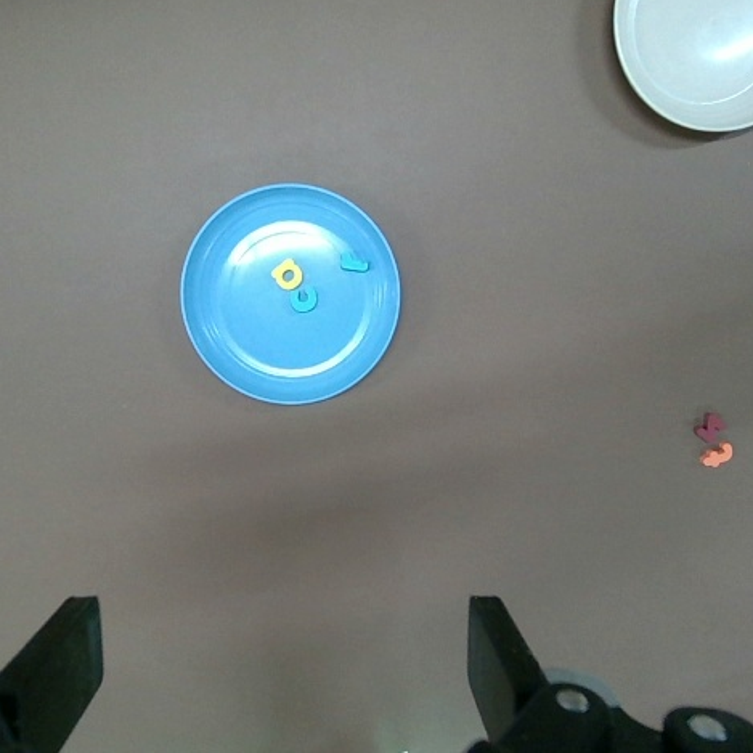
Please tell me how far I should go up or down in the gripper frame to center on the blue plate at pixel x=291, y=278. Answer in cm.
up 11.4 cm
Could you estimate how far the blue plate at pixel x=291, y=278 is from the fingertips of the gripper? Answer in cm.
43.4 cm
